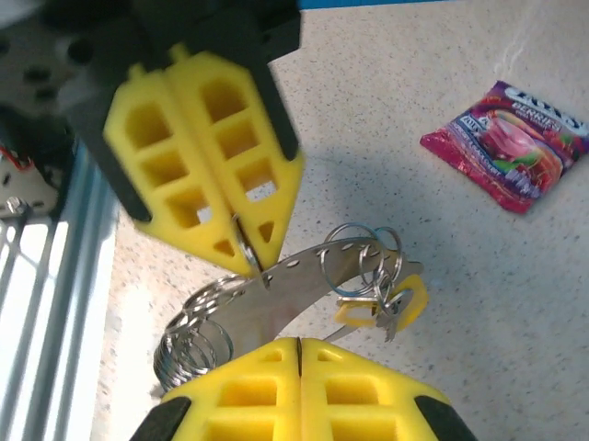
What is the fingertip distance to the snack packet located at (x=512, y=142)?
about 37.0 centimetres
